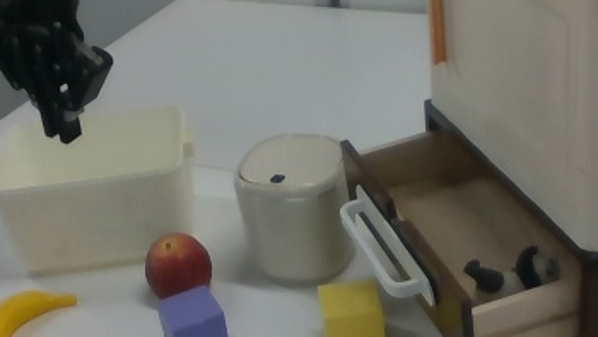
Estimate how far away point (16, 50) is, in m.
0.866
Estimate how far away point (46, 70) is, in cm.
86.3
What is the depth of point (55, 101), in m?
0.889
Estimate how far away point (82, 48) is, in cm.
84.6
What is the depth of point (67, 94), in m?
0.889
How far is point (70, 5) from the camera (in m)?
0.834
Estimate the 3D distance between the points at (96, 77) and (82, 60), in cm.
2.1
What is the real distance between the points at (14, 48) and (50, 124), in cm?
8.3
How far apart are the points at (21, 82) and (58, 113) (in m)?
0.045
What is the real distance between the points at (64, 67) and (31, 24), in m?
0.054
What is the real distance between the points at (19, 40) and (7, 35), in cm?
2.2
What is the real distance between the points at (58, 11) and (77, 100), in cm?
8.0
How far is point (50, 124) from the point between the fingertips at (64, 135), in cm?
1.6
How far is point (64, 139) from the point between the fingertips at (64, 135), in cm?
1.7
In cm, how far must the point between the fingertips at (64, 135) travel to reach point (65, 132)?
2.1
